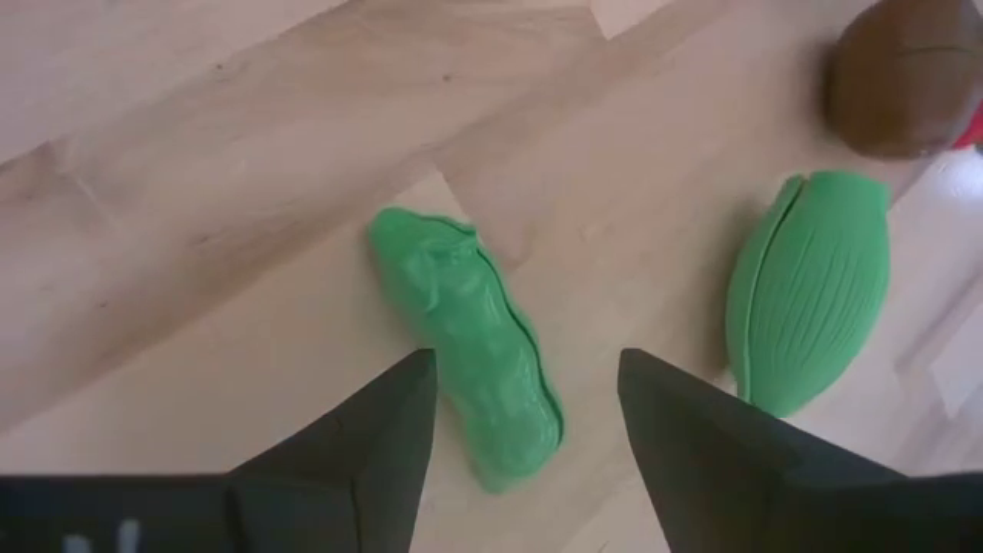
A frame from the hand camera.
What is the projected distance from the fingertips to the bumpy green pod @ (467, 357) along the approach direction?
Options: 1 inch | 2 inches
1 inch
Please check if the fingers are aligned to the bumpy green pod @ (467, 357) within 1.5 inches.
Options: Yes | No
Yes
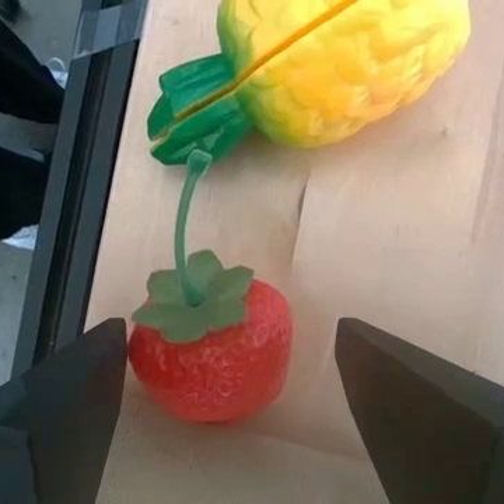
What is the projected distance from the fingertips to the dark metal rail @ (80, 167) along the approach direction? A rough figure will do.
2 inches
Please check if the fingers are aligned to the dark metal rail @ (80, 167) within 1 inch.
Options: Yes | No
No
